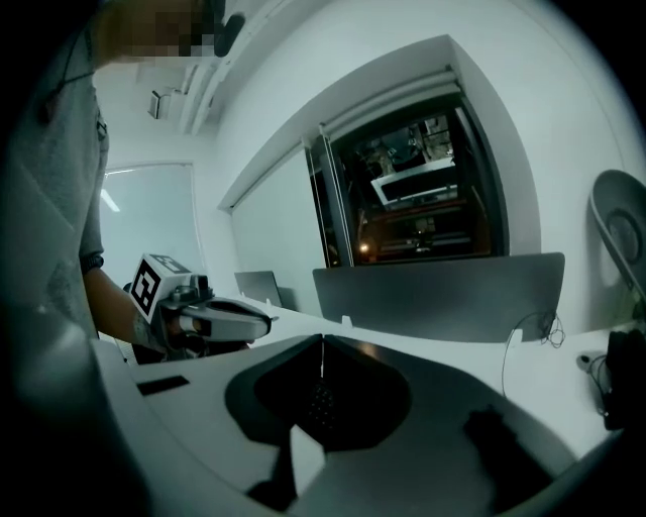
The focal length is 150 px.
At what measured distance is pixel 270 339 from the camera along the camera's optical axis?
60.5cm

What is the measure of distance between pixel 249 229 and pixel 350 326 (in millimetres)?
1248

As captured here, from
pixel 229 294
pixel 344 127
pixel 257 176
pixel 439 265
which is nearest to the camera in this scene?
pixel 439 265

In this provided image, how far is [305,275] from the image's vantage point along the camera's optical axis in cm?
97.4

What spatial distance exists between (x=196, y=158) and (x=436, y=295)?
2.404 metres

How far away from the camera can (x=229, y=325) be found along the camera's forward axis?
153mm

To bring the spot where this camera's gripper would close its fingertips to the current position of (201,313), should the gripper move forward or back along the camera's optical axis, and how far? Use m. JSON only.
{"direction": "forward", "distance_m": 0.040}

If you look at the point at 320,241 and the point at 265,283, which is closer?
the point at 320,241

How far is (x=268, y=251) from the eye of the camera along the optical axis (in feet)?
3.903

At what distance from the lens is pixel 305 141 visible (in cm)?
78.4

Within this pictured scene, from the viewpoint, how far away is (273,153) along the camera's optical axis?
34.38 inches

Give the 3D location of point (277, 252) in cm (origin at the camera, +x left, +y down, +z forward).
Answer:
(36.4, -4.1, 112.4)

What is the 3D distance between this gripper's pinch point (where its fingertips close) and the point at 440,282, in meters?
0.384

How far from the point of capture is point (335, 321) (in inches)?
24.76

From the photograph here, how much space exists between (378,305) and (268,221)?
985 mm

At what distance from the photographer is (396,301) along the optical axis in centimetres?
43.4

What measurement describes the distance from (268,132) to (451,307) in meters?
1.173

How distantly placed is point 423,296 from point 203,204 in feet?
6.720

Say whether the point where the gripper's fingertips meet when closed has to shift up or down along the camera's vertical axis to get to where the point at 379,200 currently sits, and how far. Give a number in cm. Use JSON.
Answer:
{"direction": "up", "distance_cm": 35.9}

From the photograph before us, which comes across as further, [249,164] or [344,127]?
[249,164]

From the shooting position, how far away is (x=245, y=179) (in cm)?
110.1

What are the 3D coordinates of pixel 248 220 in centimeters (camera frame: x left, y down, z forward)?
(72.1, -35.7, 133.0)

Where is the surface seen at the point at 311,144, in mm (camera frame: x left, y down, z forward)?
(84, -703, 813)

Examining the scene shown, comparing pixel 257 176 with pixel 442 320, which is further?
pixel 257 176

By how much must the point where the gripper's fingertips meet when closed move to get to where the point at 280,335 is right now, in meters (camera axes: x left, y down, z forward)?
(0.195, 0.296, 0.520)

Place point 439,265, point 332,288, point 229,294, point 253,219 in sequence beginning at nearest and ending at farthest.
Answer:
point 439,265, point 332,288, point 253,219, point 229,294

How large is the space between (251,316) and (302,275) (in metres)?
0.823
